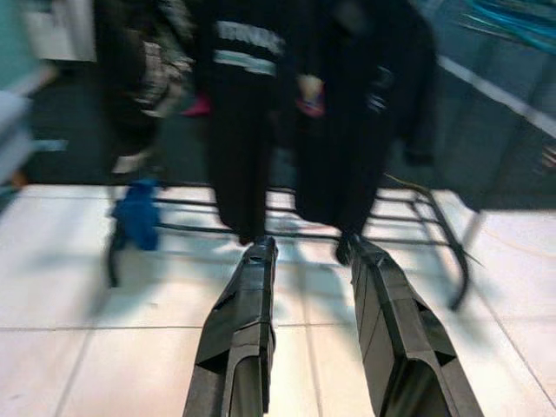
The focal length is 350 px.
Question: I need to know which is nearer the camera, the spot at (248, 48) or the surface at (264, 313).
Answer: the surface at (264, 313)

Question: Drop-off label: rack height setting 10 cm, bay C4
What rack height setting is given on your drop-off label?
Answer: 10 cm

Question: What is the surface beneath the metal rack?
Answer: A pale tiled floor

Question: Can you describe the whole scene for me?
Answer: Dark clothes are hanging above the low metal bars of a rack, which stands on a pale tiled floor. A bright blue item is at the left side of the rack, and the background is dark and blurry. My gripper points toward the clothes from the bottom of the view.

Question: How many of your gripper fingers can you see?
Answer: I can see two gripper fingers.

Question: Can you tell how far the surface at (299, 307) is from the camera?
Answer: 0.919 m

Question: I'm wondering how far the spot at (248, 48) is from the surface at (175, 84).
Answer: 0.157 m

